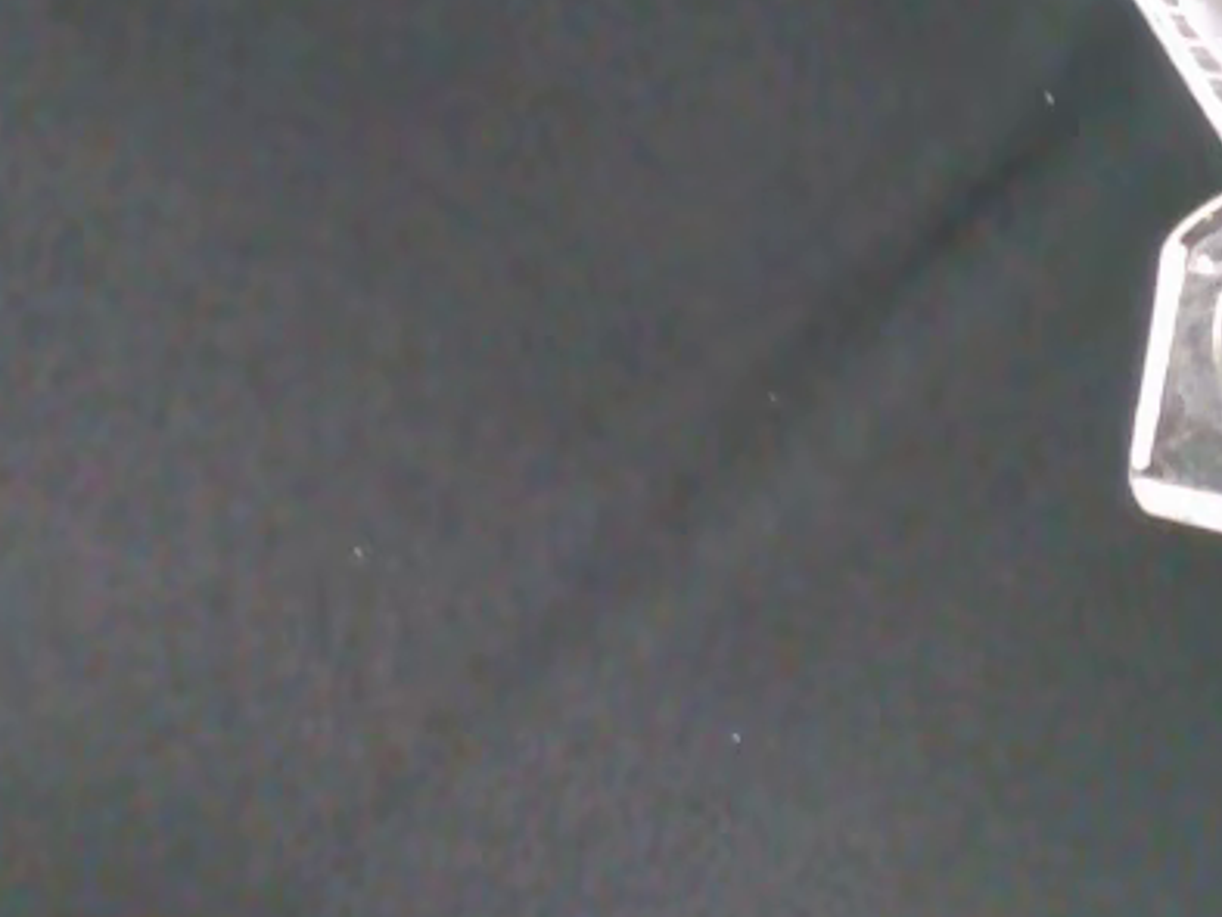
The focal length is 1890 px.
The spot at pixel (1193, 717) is 0 millimetres above the work surface.
